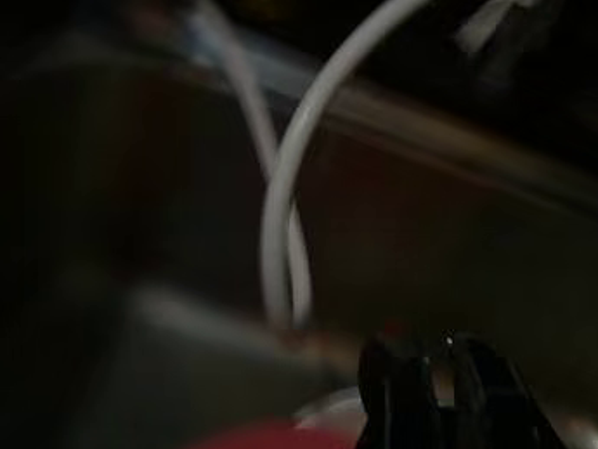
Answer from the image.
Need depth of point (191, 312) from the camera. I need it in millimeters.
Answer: 458 millimeters
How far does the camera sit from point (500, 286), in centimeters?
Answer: 43.1 centimeters
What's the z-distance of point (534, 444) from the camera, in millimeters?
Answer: 76 millimeters
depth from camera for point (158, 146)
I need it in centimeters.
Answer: 40.7 centimeters
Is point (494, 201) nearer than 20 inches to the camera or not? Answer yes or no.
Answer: Yes
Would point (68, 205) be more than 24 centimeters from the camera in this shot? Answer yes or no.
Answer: Yes
